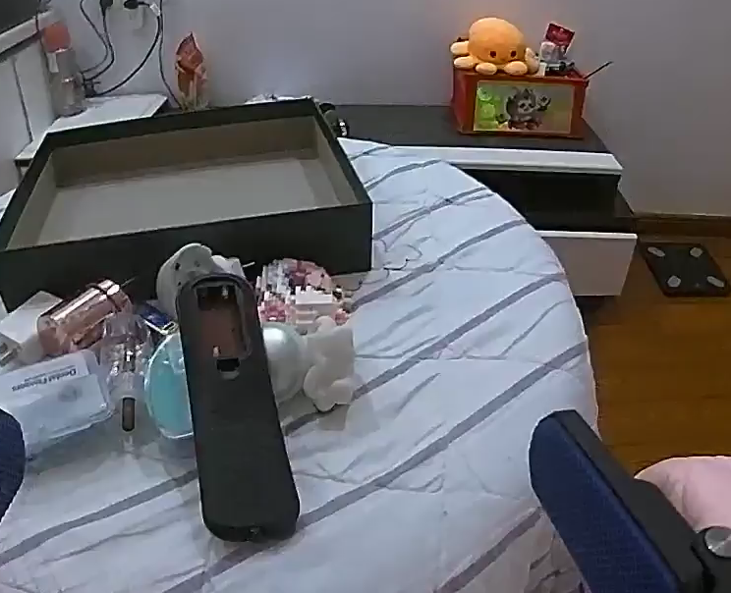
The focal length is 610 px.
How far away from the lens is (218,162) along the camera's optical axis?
0.60 meters

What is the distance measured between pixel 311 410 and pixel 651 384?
4.021 ft

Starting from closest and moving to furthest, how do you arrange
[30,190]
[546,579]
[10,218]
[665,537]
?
[665,537], [546,579], [10,218], [30,190]

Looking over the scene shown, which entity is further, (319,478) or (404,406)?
(404,406)

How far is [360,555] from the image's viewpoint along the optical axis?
266 mm

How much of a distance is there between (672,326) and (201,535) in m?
1.51

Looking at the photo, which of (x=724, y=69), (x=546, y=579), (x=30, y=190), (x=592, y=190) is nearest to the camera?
(x=546, y=579)

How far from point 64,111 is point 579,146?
4.518ft

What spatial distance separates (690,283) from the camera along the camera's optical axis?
1624 millimetres

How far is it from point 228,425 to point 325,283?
15.0cm

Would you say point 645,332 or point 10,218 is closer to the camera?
point 10,218

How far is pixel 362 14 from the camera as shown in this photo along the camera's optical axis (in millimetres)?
1473

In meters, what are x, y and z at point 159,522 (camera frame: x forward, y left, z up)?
(0.272, 0.097, -0.114)

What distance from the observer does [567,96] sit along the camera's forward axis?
4.542ft

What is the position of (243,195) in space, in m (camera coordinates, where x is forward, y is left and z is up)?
(0.543, 0.112, 0.092)

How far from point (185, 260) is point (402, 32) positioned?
1.34 metres

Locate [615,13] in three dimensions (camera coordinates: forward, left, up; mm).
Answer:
(1451, -723, 756)

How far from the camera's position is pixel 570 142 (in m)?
1.42

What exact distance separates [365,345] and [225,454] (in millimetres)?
134

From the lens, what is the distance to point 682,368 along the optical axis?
4.451 ft

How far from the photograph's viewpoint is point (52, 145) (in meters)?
0.54

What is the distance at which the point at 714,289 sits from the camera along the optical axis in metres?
1.60
